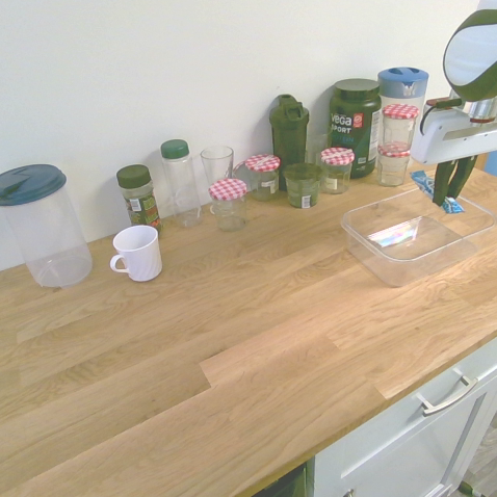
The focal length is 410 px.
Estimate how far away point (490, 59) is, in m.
0.451
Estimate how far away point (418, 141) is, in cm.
63.2
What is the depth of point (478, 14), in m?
0.468
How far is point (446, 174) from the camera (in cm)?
68.6
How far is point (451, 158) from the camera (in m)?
0.658
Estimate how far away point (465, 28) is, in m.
0.475
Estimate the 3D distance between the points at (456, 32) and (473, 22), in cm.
2.3
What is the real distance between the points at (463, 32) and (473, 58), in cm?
3.8
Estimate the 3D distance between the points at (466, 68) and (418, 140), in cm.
16.2
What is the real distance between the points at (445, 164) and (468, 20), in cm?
24.7
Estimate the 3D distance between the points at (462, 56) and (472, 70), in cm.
2.1
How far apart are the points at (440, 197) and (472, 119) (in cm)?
14.7
